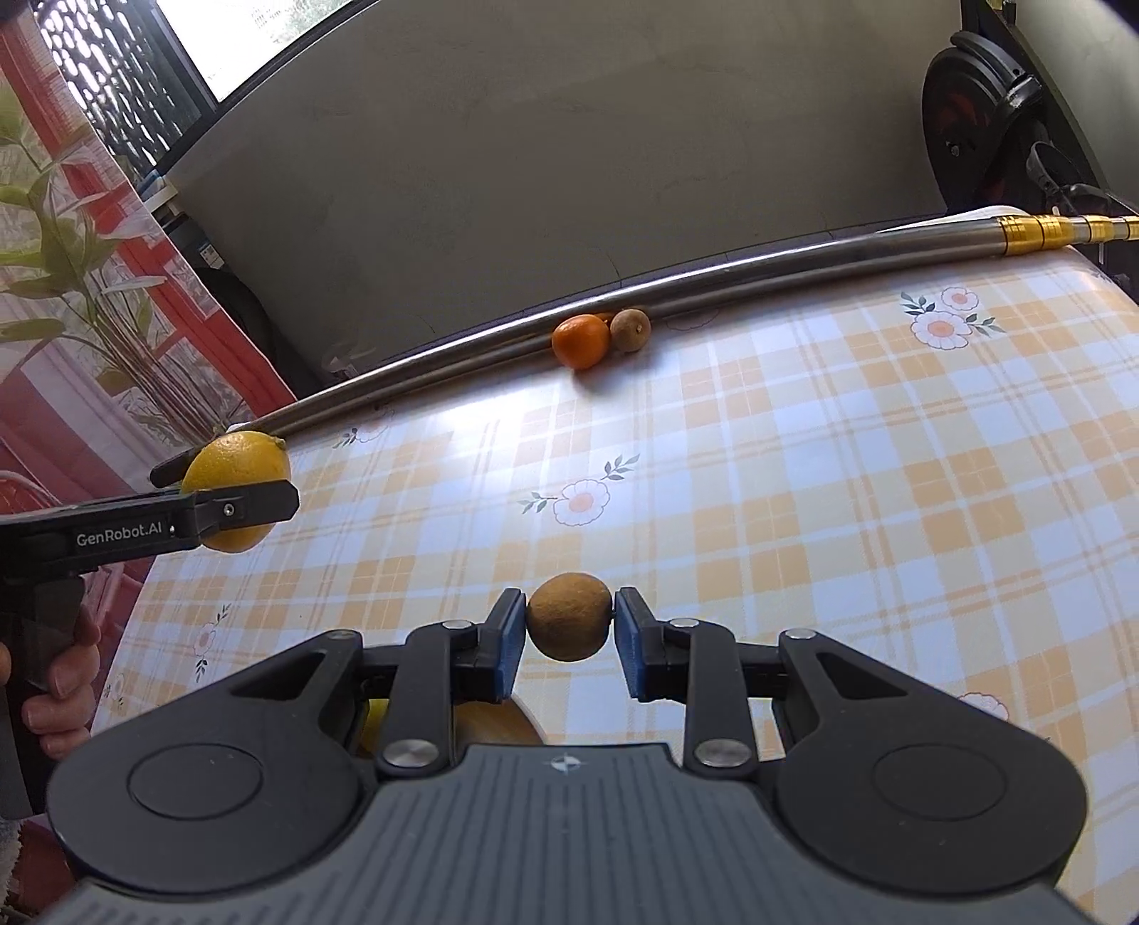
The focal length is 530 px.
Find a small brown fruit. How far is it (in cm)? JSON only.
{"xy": [631, 329], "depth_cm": 33.4}
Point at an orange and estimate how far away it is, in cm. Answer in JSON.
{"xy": [579, 341], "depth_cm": 34.0}
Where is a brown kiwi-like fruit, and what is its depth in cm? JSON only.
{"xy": [571, 608], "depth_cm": 13.0}
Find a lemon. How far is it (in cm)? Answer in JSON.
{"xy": [243, 457], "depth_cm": 21.5}
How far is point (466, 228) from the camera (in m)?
1.313
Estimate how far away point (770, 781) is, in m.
0.052
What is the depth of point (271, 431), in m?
0.490
